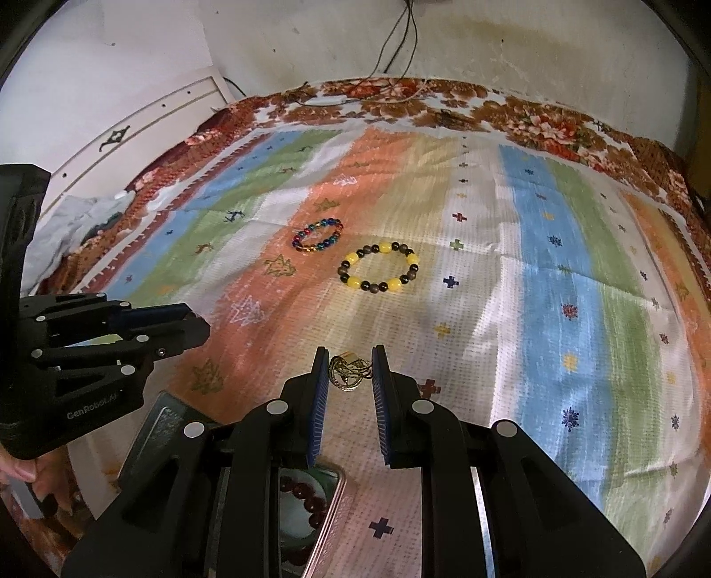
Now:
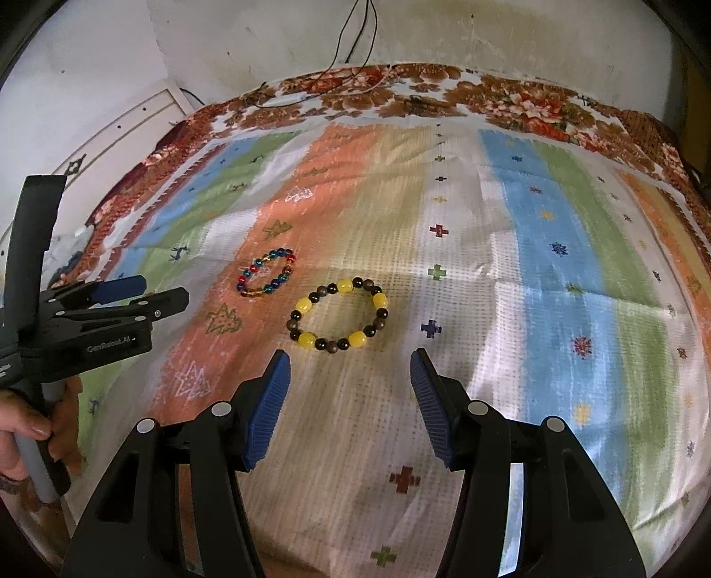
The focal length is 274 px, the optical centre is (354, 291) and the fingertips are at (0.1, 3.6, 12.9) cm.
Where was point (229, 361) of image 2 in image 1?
[283, 297]
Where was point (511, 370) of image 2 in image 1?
[511, 318]
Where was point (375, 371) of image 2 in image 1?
[407, 308]
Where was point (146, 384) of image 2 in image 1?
[199, 313]
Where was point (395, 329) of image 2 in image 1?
[423, 280]
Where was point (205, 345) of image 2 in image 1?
[262, 284]
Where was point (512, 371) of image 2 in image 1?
[512, 319]
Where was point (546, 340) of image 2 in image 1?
[540, 301]
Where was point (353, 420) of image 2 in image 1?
[388, 342]
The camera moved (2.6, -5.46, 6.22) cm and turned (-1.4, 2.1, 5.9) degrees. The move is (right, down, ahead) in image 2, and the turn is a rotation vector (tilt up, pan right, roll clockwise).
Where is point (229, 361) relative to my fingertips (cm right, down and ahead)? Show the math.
In image 1: (283, 297)
Lens distortion: too large to triangulate
Depth by eye ≈ 21.7 cm
Right of the camera ≈ -11.0 cm
Down from the camera ≈ 6.2 cm
From the fingertips = (right, down, depth) - fingertips = (-11.0, 6.2, 21.7) - (0.1, 3.6, 12.9) = (-11.1, 2.6, 8.8) cm
Is that point where the fingertips would close? no
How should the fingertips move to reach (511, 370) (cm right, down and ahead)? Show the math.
In image 1: (511, 318)
Lens distortion: too large to triangulate
Depth by eye ≈ 17.6 cm
Right of the camera ≈ 11.8 cm
Down from the camera ≈ 5.9 cm
From the fingertips = (right, down, depth) - fingertips = (11.8, 5.9, 17.6) - (0.1, 3.6, 12.9) = (11.7, 2.3, 4.7) cm
Is that point where the fingertips would close? no
